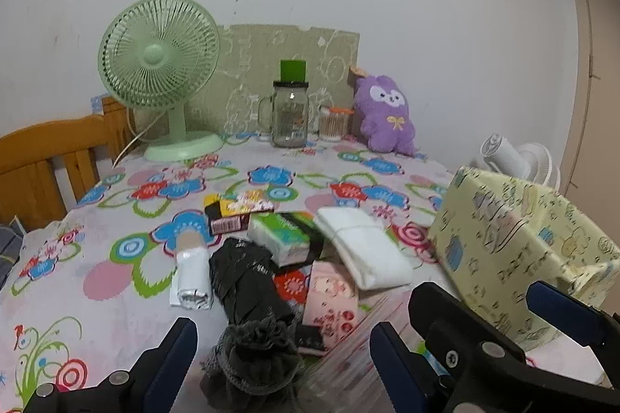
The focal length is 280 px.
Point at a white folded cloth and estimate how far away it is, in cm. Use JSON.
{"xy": [363, 244], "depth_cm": 22.4}
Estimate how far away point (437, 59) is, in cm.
56.2
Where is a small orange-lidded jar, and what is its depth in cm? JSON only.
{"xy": [334, 123], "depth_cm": 58.9}
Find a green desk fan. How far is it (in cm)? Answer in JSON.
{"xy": [160, 66], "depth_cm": 35.3}
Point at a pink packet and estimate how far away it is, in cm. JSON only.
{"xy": [331, 299], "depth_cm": 21.1}
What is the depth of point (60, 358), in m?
0.157
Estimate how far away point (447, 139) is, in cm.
71.2
